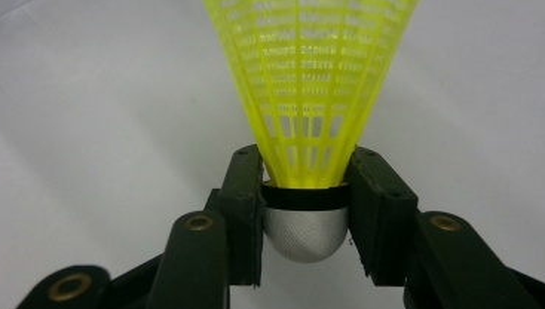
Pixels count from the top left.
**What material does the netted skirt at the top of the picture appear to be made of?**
Plastic

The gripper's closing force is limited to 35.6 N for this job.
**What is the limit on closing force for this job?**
35.6 N

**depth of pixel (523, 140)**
6.3 in

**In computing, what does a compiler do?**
It translates source code written by a programmer into a form a computer can run, such as machine code.

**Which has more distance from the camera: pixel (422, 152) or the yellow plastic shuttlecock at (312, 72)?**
pixel (422, 152)

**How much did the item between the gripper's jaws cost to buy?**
The photo can't tell us its price.

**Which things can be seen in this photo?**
A yellow shuttlecock, the dark gripper holding it, and a plain pale surface behind them.

